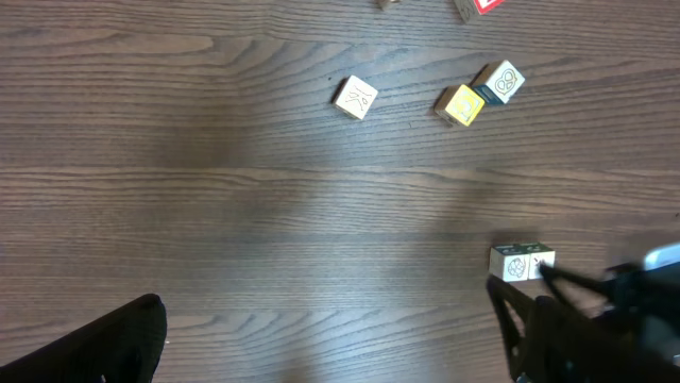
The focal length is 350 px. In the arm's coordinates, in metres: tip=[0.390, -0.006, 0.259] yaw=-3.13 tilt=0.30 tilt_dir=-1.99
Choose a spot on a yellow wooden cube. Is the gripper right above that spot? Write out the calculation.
Yellow wooden cube: at (459, 105)
Spot straight below the gripper: (307, 177)
Gap right in the picture ≈ 0.143 m
Gap up in the picture ≈ 0.072 m
Picture right, in the arm's axes = (cos(yaw), sin(yaw)) = (cos(-3.13), sin(-3.13)) = (-1.000, -0.012)
Picture up, in the arm's axes = (-sin(yaw), cos(yaw)) = (0.012, -1.000)
Move = gap right × picture right + gap up × picture up = 0.143 × (-1.000, -0.012) + 0.072 × (0.012, -1.000) = (-0.142, -0.074) m
Target = tip + move = (0.390, -0.006) + (-0.142, -0.074) = (0.248, -0.080) m
Distance to move = √((-0.142)² + (-0.074)²) = 0.160 m
Lined up (within 0.02 m)? 0.160 ≥ 0.02, so no
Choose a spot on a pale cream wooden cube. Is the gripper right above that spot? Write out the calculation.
Pale cream wooden cube: at (355, 99)
Spot straight below the gripper: (307, 177)
Gap right in the picture ≈ 0.043 m
Gap up in the picture ≈ 0.077 m
Picture right, in the arm's axes = (cos(yaw), sin(yaw)) = (cos(-3.13), sin(-3.13)) = (-1.000, -0.012)
Picture up, in the arm's axes = (-sin(yaw), cos(yaw)) = (0.012, -1.000)
Move = gap right × picture right + gap up × picture up = 0.043 × (-1.000, -0.012) + 0.077 × (0.012, -1.000) = (-0.042, -0.078) m
Target = tip + move = (0.390, -0.006) + (-0.042, -0.078) = (0.348, -0.084) m
Distance to move = √((-0.042)² + (-0.078)²) = 0.089 m
Lined up (within 0.02 m)? 0.089 ≥ 0.02, so no
